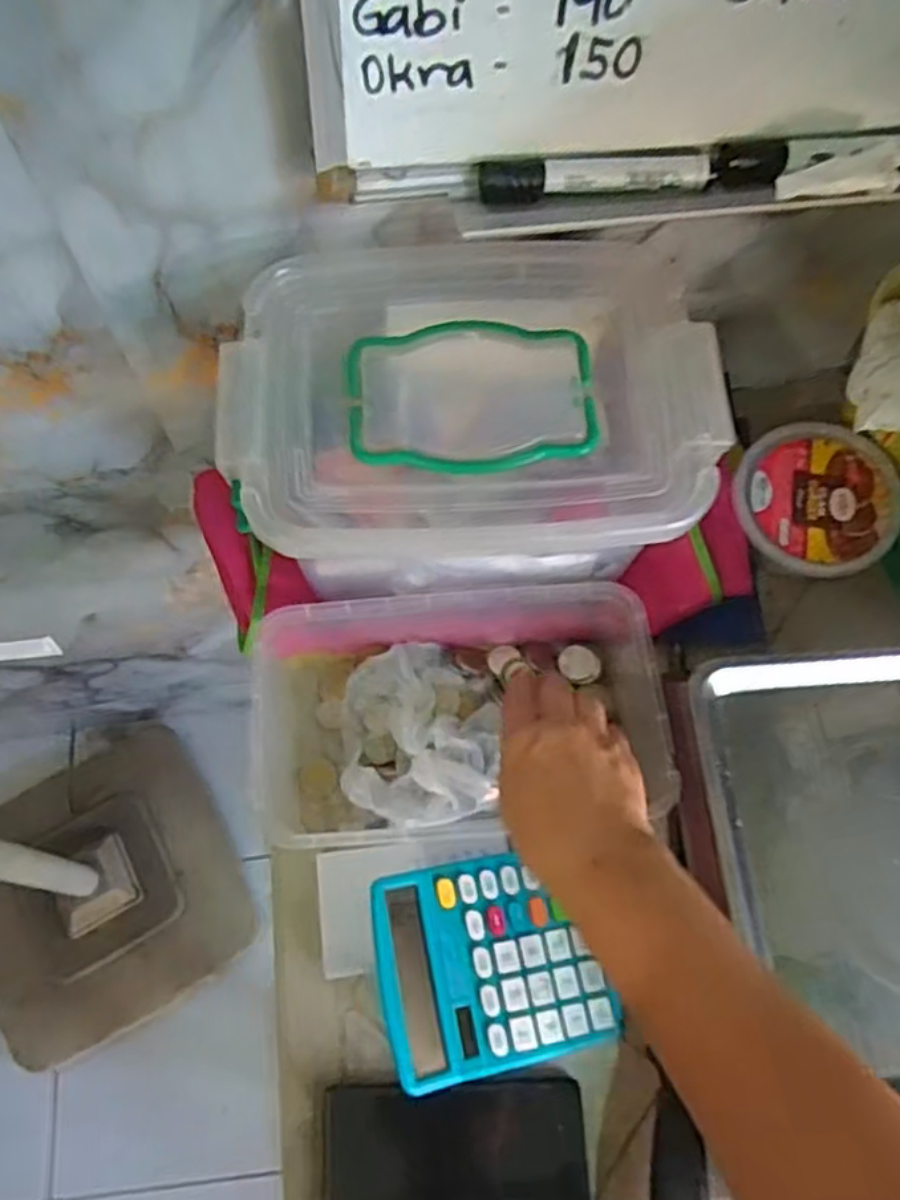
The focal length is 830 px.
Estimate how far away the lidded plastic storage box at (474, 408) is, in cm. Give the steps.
Endpoints: (215, 414), (727, 395)
Actual size ≈ 34.3 cm
Size in pixels = √((727 - 215)² + (414 - 395)²) = 512 px
Distance from the camera = focal length · actual size / size in pixels = 830 · 34.3 / 512 = 55.6 cm
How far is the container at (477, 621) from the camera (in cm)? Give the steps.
Endpoints: (251, 739), (664, 699)
Actual size ≈ 28.0 cm
Size in pixels = √((664 - 251)² + (739 - 699)²) = 415 px
Distance from the camera = focal length · actual size / size in pixels = 830 · 28.0 / 415 = 56.0 cm
